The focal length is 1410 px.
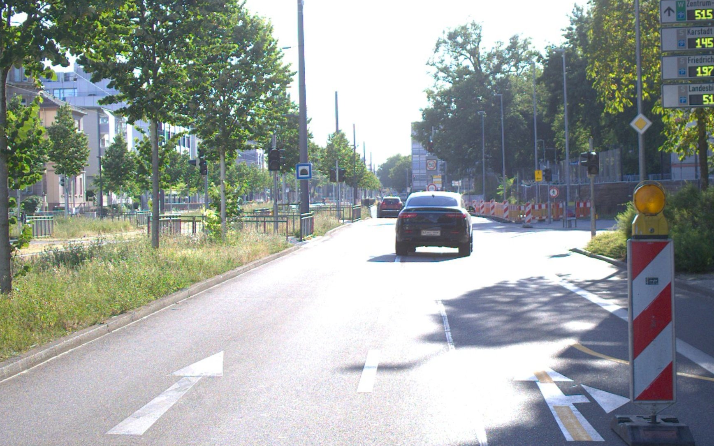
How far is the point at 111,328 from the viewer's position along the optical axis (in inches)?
607

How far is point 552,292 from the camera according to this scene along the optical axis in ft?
76.3

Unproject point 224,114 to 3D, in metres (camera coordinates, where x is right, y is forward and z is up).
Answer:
(-3.40, 36.01, 2.76)

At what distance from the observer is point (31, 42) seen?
16.6 meters

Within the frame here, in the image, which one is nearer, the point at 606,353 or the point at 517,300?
the point at 606,353

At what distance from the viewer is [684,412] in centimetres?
1049

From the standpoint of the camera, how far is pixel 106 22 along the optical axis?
16183mm

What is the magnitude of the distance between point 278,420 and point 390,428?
0.86 metres

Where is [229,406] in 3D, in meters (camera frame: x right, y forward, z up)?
(-0.96, 10.59, -1.37)

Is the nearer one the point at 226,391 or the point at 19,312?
the point at 226,391

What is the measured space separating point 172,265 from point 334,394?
1496cm

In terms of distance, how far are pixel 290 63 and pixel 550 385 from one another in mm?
25354

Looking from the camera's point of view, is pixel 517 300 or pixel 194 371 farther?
pixel 517 300

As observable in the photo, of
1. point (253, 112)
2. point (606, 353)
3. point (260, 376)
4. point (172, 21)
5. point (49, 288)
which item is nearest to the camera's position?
point (260, 376)

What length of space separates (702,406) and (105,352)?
20.1 feet

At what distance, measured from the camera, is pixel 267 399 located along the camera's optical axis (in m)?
10.9

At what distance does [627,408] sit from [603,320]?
7.49m

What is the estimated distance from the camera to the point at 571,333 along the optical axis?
16.3m

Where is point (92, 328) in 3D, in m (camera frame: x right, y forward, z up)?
(-2.91, 15.50, -1.16)

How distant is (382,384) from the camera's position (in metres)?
11.8

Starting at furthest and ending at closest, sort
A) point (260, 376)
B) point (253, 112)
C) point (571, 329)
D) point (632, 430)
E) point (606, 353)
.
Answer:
point (253, 112) → point (571, 329) → point (606, 353) → point (260, 376) → point (632, 430)

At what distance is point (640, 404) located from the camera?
1077 centimetres

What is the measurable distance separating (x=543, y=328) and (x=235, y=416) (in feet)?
25.1
